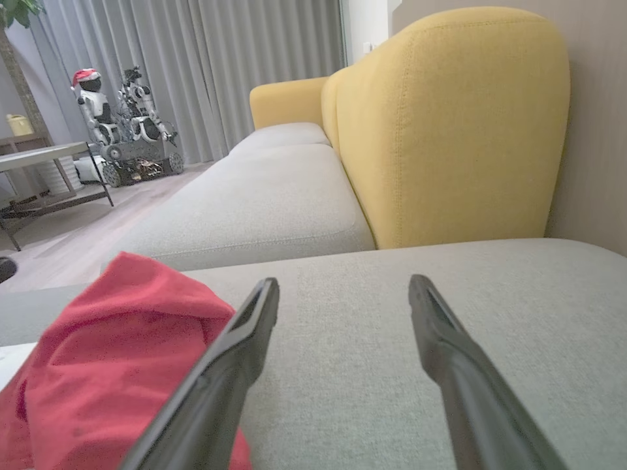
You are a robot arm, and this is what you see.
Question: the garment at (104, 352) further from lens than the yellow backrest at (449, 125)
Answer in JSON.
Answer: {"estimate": false}

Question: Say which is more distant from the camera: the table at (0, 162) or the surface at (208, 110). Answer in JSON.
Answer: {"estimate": "surface at (208, 110)"}

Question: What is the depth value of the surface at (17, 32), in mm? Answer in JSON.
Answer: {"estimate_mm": 3034}

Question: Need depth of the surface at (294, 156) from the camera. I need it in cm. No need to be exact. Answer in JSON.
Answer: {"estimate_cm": 123}

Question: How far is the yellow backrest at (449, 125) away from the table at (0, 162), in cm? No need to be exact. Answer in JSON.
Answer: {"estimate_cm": 223}

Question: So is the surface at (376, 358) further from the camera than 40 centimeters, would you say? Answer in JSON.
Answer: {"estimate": false}

